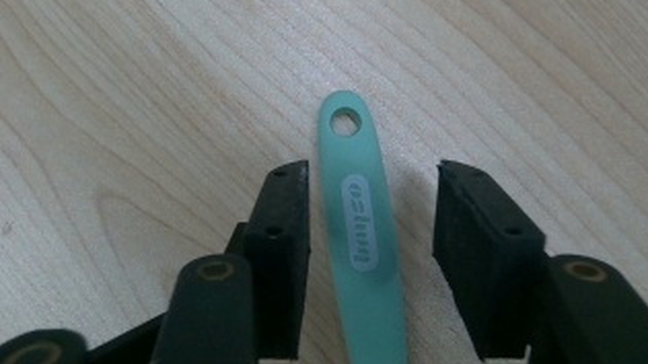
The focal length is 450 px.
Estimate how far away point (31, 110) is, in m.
0.12
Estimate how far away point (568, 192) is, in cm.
12.2
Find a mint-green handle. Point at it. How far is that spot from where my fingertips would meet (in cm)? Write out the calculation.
Where the fingertips would meet: pixel (372, 194), depth: about 11.2 cm
Mint-green handle: pixel (363, 243), depth: about 11.7 cm
Ahead = object depth - fingertip depth = 11.7 - 11.2 = 0.5 cm
Right of the fingertips: about -0.2 cm
Down from the fingertips: about 1.3 cm
Total distance = sqrt(ahead^2 + right^2 + down^2) = sqrt(0.5^2 + (-0.2)^2 + 1.3^2) = 1.4 cm
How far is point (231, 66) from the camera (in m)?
0.12
